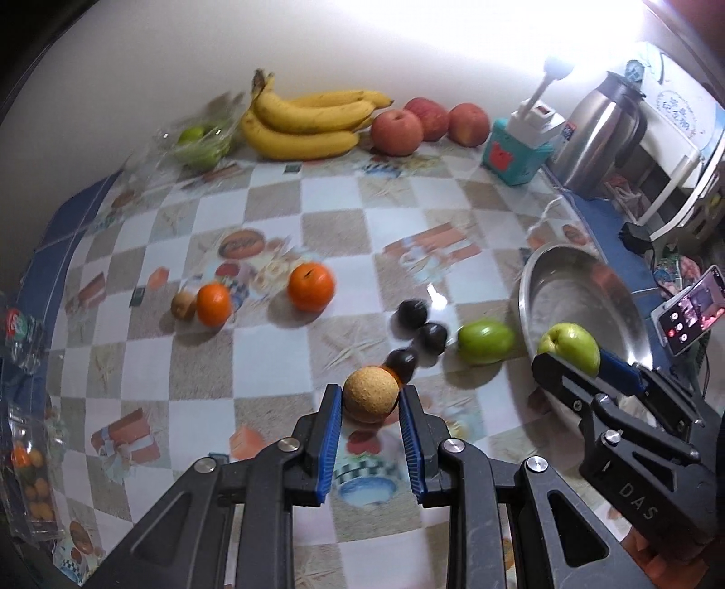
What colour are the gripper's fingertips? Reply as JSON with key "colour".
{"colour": "blue"}

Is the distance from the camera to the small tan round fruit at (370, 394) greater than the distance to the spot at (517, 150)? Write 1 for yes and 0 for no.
0

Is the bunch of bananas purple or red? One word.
Yellow

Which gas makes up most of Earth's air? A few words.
Nitrogen, at about 78%

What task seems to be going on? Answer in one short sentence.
Grippers are picking up fruit from a table, seemingly to put it in a metal bowl.

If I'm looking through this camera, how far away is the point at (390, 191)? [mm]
304 millimeters.

